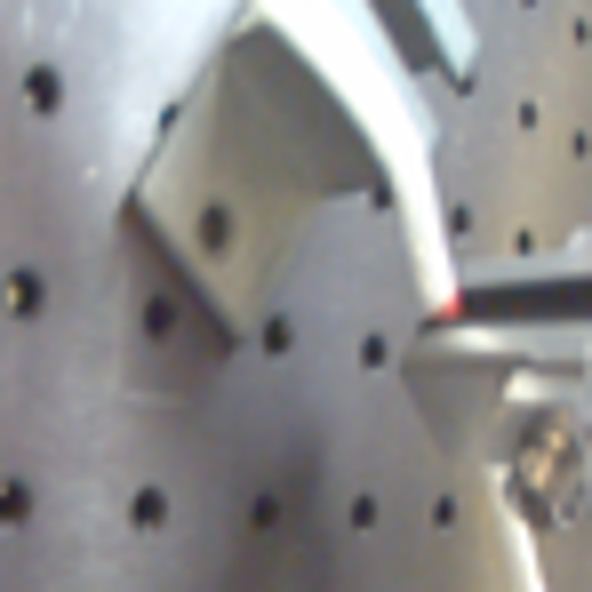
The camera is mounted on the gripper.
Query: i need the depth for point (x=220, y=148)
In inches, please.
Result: 5.8 inches
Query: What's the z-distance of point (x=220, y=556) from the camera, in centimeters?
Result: 14.9 centimeters
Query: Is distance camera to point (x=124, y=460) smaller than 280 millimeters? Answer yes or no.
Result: yes
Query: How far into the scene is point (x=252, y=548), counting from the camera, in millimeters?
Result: 154 millimeters
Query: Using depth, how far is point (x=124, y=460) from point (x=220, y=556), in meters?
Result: 0.024 meters
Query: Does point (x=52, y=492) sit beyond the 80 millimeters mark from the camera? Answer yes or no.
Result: yes
